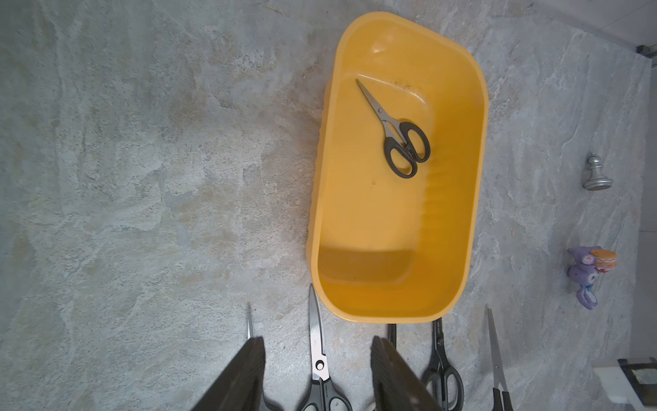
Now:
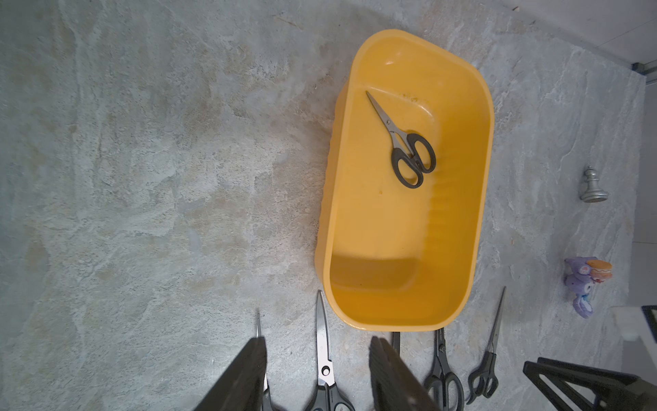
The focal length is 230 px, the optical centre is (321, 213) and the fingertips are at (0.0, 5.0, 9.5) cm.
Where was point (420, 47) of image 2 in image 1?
[409, 30]
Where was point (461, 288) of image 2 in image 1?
[457, 281]
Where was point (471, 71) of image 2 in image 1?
[464, 55]
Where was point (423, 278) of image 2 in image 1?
[418, 270]
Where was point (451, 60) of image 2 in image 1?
[443, 44]
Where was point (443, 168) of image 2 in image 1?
[438, 157]
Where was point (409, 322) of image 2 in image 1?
[404, 313]
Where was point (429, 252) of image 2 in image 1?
[425, 243]
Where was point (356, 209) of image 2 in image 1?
[348, 200]
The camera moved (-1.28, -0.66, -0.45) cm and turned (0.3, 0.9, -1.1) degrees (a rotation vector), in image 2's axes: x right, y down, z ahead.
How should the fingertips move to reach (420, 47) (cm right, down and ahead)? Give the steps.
Match in image 1: (409, 30)
Lens distortion: small
Corrected for the turn = (409, 30) rotated by (-0.3, -0.9, 1.1) degrees = (408, 35)
Disparity in x = 408 - 420 = -12 px
Pixels from centre = 408 - 321 = 87 px
Depth = (focal length * move right - pixels from centre * move ahead) / disparity = (230 * (-1.28) - 87 * (-0.45)) / (-12) = (-294.4 - (-39.15)) / (-12) = -255.25 / (-12) = 21.3 cm
Right of the camera ~ 9.2 cm
Down from the camera ~ -14.4 cm
Offset = (right, down, depth) - fingertips = (9.2, -14.4, 21.3) - (0.0, 5.0, 9.5) = (9.2, -19.4, 11.8) cm
If I closed now, would that point be between the fingertips? no
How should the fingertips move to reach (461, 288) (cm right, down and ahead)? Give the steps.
Match in image 1: (457, 281)
Lens distortion: small
Corrected for the turn = (457, 281) rotated by (-0.3, -0.9, 1.1) degrees = (451, 284)
Disparity in x = 451 - 461 = -10 px
Pixels from centre = 451 - 321 = 130 px
Depth = (focal length * move right - pixels from centre * move ahead) / disparity = (230 * (-1.28) - 130 * (-0.45)) / (-10) = (-294.4 - (-58.5)) / (-10) = -235.9 / (-10) = 23.6 cm
Right of the camera ~ 14.4 cm
Down from the camera ~ 7.3 cm
Offset = (right, down, depth) - fingertips = (14.4, 7.3, 23.6) - (0.0, 5.0, 9.5) = (14.4, 2.3, 14.1) cm
If I closed now, would that point be between the fingertips? no
